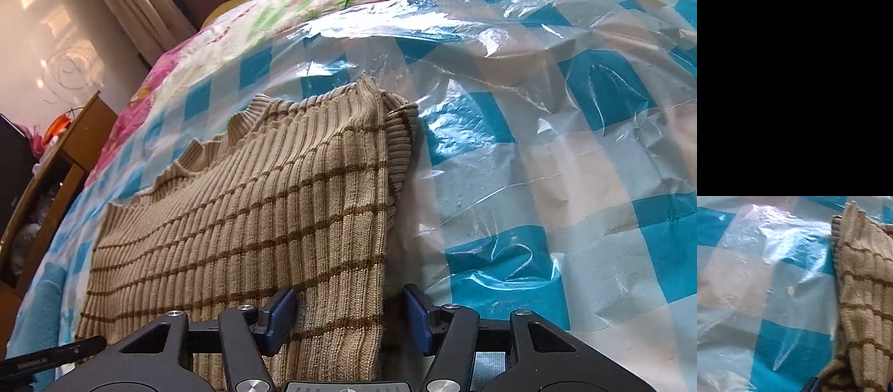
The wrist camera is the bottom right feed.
Subtracting the depth of the point at (811, 357) from that of the point at (727, 279) gives 2.8 cm.
The blue-and-white checked plastic sheet at (700, 280) is at a depth of 18.9 cm.
The distance from the camera to the point at (775, 230) is 23.9 cm.
The camera sees the point at (746, 296) at a depth of 18.5 cm.
The depth of the point at (809, 287) is 20.1 cm.
From where the picture was taken, the point at (822, 359) is about 16.4 cm away.
